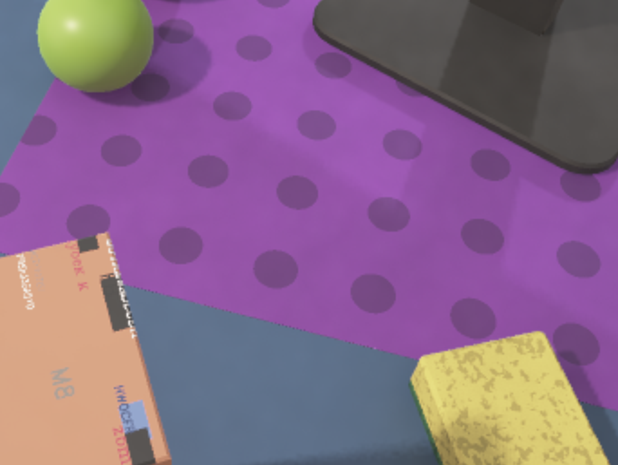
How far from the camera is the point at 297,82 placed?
1.812 feet

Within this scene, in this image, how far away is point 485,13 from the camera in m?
0.593

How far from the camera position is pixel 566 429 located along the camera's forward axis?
0.406 metres

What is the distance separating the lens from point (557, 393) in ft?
1.362

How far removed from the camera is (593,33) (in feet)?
1.942

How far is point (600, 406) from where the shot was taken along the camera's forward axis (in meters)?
0.448

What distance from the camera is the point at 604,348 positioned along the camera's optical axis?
0.467 meters

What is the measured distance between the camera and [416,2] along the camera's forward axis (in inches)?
23.32

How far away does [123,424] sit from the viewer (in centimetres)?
20.2

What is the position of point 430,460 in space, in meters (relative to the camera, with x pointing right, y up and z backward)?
(0.058, -0.109, -0.423)
